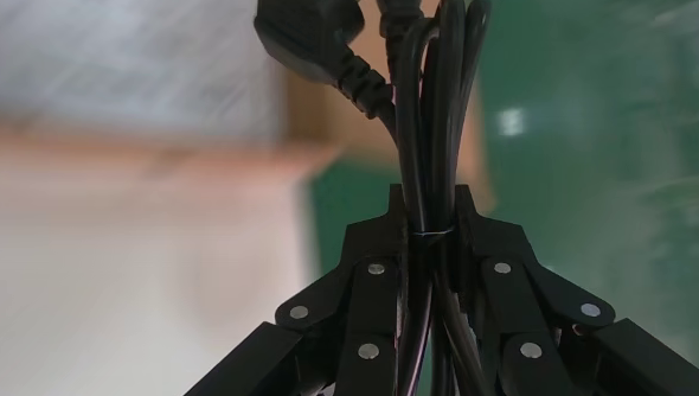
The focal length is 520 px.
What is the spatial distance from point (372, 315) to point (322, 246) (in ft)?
0.90

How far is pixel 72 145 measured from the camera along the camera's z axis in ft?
0.80

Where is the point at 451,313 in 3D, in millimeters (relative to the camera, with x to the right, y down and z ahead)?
(25, 28, 123)

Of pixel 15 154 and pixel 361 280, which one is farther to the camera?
pixel 15 154

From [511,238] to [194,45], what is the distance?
0.27m

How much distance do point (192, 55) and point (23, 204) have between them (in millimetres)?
128

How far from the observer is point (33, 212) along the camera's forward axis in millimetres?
257

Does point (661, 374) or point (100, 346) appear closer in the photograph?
point (661, 374)

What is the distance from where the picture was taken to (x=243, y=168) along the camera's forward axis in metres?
0.32

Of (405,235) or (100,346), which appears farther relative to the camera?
(100,346)

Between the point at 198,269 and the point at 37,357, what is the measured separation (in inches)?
3.36

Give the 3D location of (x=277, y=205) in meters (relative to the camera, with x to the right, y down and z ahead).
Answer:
(-0.046, 0.005, 0.347)

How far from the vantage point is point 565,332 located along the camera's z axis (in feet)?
0.31

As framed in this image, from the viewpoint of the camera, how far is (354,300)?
3.89 inches

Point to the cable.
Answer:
(425,109)

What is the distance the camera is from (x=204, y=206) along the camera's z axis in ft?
1.03

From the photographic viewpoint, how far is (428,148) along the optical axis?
12.8cm

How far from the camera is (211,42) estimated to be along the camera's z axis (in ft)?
1.10
